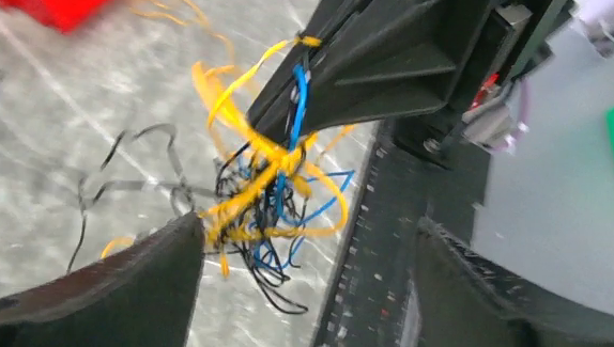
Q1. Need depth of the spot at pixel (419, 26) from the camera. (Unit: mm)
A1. Roughly 163 millimeters

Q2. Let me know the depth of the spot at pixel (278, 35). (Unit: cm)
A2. Roughly 44.2 centimeters

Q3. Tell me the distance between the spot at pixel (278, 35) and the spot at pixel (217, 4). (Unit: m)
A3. Roughly 0.062 meters

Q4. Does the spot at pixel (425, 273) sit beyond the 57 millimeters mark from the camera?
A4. Yes

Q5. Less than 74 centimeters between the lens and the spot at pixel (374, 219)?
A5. Yes

